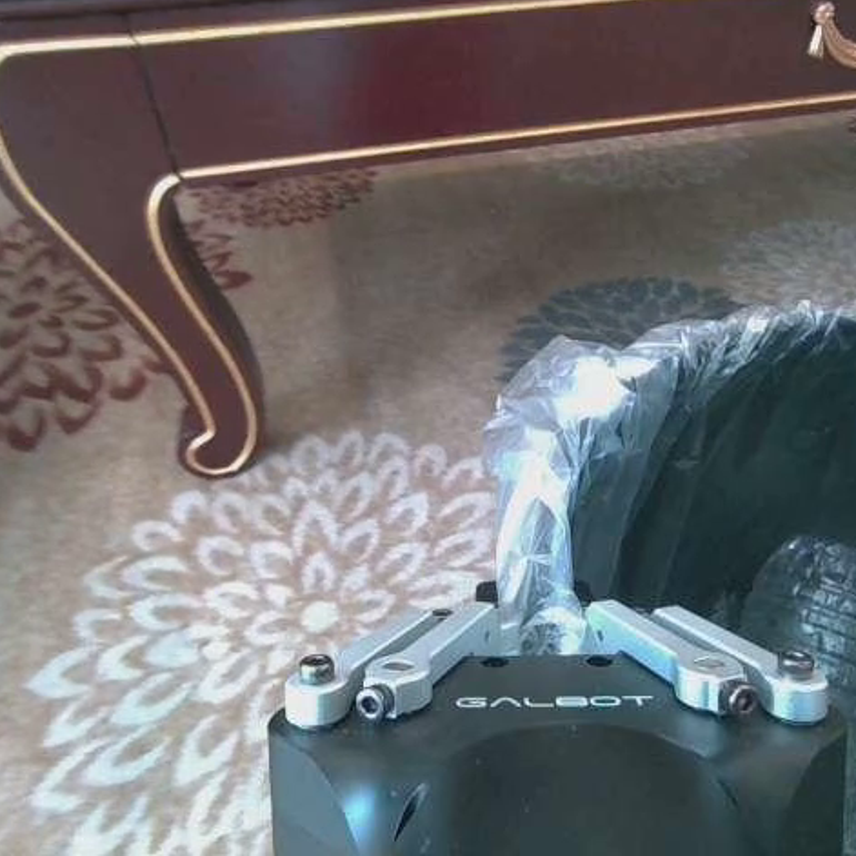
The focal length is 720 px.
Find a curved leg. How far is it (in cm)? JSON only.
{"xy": [60, 106], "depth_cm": 48.4}
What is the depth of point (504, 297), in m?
0.972
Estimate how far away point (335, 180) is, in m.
1.245
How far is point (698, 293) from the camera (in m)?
0.970
